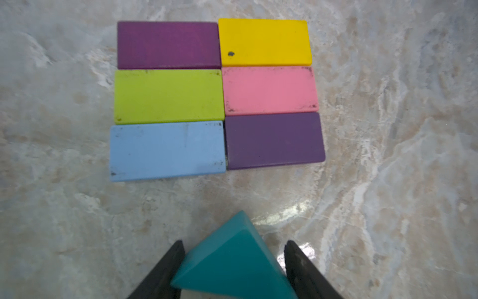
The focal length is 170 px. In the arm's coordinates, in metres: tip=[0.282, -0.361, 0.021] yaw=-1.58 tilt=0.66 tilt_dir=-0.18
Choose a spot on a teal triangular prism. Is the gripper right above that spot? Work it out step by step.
Teal triangular prism: pixel (233, 264)
Spot straight below the gripper: (235, 246)
Error right in the picture ~ -0.004 m
Error up in the picture ~ 0.002 m
Picture right, in the arm's axes = (cos(yaw), sin(yaw)) = (cos(-1.58), sin(-1.58)) = (-0.009, -1.000)
Picture up, in the arm's axes = (-sin(yaw), cos(yaw)) = (1.000, -0.009)
Move = error right * picture right + error up * picture up = -0.004 * (-0.009, -1.000) + 0.002 * (1.000, -0.009) = (0.002, 0.004) m
Target = tip + move = (0.282, -0.361) + (0.002, 0.004) = (0.284, -0.357) m
Distance to move = sqrt(0.002**2 + 0.004**2) = 0.004 m
Lined up (within 0.02 m)? 0.004 < 0.02, so yes
